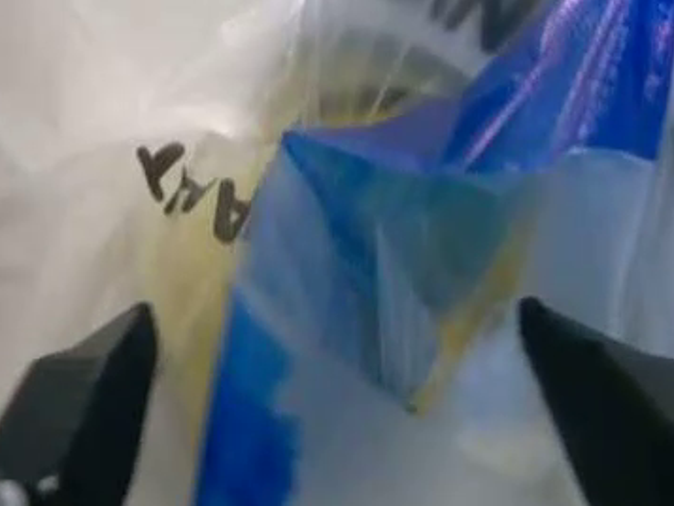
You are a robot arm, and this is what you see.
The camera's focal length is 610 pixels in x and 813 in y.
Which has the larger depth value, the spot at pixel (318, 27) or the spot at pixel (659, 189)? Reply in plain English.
Of the pair the spot at pixel (318, 27) and the spot at pixel (659, 189), the one farther out is the spot at pixel (318, 27).
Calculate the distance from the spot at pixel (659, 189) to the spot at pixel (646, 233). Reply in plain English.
The estimated distance from the spot at pixel (646, 233) to the spot at pixel (659, 189) is 0.8 cm.
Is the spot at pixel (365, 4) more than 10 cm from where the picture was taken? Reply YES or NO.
YES
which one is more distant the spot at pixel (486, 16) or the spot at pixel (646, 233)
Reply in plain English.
When the spot at pixel (486, 16) and the spot at pixel (646, 233) are compared by camera distance, the farther is the spot at pixel (486, 16).
